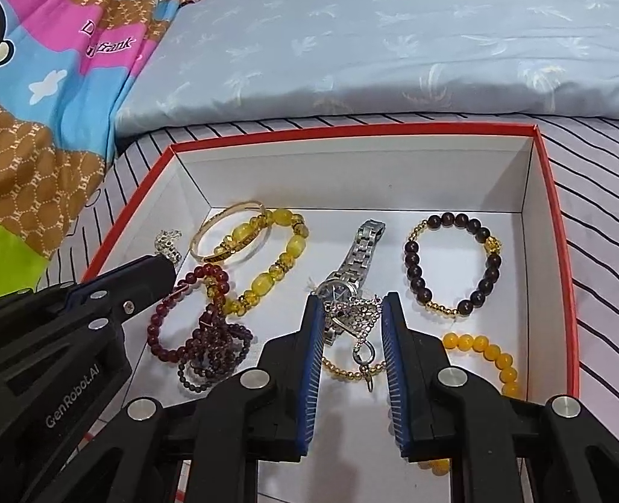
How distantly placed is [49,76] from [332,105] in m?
0.423

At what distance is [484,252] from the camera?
0.623ft

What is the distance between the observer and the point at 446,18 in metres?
0.304

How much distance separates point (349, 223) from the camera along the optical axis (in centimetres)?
23.2

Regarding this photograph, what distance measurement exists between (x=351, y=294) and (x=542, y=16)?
0.344 meters

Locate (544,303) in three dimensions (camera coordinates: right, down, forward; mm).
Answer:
(97, 24, 133)

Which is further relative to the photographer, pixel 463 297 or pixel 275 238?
pixel 275 238

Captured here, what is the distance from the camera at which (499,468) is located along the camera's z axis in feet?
0.164

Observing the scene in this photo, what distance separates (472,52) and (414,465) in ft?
0.966

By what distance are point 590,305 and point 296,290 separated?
16.3 cm

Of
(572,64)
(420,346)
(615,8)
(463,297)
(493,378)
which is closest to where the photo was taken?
(420,346)

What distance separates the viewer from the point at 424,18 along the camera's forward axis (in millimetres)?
313

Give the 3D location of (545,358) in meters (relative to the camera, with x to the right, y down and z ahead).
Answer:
(0.090, 0.045, 0.121)

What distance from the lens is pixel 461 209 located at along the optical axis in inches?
8.18

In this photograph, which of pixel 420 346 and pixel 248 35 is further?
pixel 248 35

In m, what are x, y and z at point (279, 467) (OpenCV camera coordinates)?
(-0.017, 0.104, 0.159)

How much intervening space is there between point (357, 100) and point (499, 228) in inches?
6.00

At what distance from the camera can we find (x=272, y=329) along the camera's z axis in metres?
0.206

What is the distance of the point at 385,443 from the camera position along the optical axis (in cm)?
15.2

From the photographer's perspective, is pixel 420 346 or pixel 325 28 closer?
pixel 420 346

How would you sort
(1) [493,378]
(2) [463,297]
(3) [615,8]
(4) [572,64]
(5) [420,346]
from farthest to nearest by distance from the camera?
(3) [615,8] > (4) [572,64] > (2) [463,297] > (1) [493,378] > (5) [420,346]

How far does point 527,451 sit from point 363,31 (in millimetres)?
374

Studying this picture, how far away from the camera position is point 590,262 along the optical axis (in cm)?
16.2
